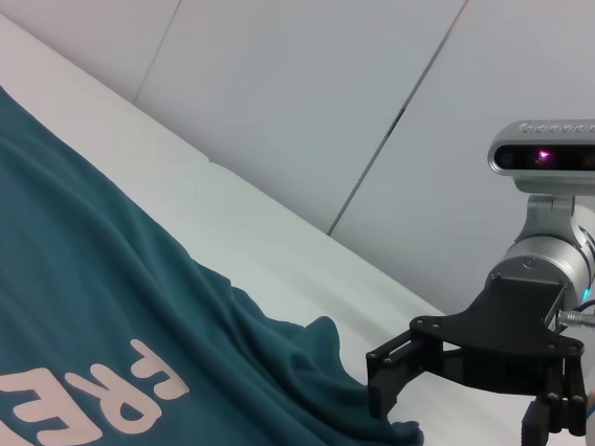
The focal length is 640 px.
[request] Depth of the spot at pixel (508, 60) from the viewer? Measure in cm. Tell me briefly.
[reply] Along the camera's viewing axis, the spot at pixel (508, 60) is 80.8 centimetres out.
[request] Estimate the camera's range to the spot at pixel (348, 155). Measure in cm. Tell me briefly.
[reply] The z-distance from the camera to the spot at pixel (348, 155) is 89.1 centimetres.
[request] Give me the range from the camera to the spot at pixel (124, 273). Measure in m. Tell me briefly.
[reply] In camera coordinates, the spot at pixel (124, 273) has a depth of 0.451 metres.
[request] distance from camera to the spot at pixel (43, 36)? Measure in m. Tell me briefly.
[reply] The range from the camera to the spot at pixel (43, 36) is 1.053 metres.
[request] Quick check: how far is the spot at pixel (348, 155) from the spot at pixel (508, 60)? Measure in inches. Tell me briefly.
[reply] The distance from the spot at pixel (348, 155) to the spot at pixel (508, 60) is 9.2 inches.
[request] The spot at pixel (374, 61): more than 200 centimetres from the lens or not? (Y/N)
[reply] N
